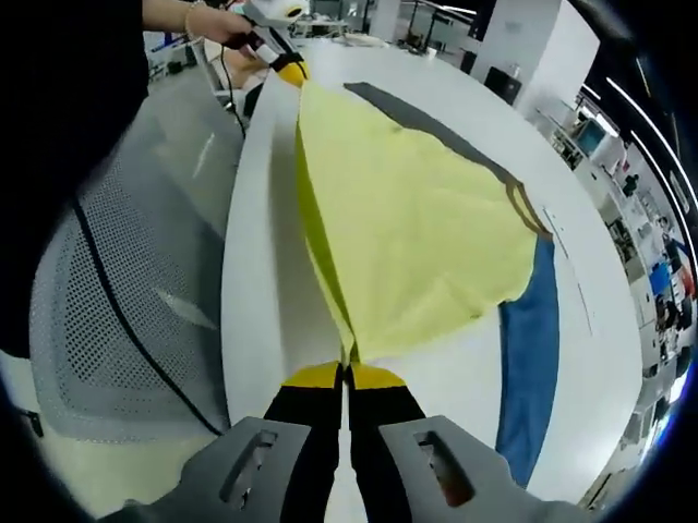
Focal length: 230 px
Input: How far into the scene is the point at (x=374, y=351), counting from the camera? (in centimeters) Digits only.
Output: 18.7
Input: Of the point at (x=504, y=390) and the point at (x=387, y=116), which has the smaller depth?
Output: point at (x=504, y=390)
Input: Would the point at (x=527, y=231) be more than 52 cm from the camera in this shot? Answer yes or no.
Output: no
Input: Is the separation between the point at (x=426, y=175) and the camera under 60 cm? Answer yes or no.
Output: yes
